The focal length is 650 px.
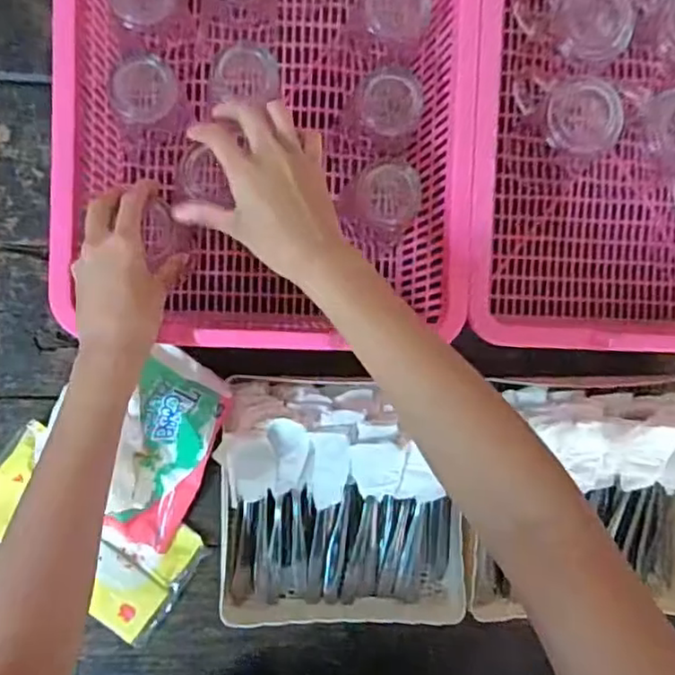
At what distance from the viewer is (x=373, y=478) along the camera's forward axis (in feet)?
1.796

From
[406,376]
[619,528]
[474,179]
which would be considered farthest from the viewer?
[619,528]

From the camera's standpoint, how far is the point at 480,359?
2.184ft

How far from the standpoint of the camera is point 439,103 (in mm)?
553

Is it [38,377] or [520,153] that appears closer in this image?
[38,377]

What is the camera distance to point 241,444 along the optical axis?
51.0cm

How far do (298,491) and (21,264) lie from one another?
31.6cm

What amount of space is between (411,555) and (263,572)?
135 millimetres

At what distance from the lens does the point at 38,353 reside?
0.567m

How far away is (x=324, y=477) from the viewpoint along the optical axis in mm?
540

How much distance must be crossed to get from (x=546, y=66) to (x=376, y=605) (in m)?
0.494

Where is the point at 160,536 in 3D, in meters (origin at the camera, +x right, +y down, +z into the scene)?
(-0.161, 0.182, 0.558)

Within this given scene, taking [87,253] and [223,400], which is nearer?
[87,253]

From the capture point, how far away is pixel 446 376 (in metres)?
0.401

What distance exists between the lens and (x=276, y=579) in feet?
1.861

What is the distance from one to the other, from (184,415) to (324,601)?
0.220 metres

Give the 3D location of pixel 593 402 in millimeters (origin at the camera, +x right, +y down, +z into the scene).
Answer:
(221, 62, 588)

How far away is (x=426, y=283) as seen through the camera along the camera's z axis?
0.555m

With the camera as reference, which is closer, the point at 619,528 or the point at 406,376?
the point at 406,376

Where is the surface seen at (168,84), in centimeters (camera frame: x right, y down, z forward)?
(-13.0, -18.5, 50.6)

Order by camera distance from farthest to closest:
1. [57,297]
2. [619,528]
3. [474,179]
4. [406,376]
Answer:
[619,528]
[474,179]
[57,297]
[406,376]

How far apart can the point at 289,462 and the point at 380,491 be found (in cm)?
8.7

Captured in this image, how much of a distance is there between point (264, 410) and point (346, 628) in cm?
23.0
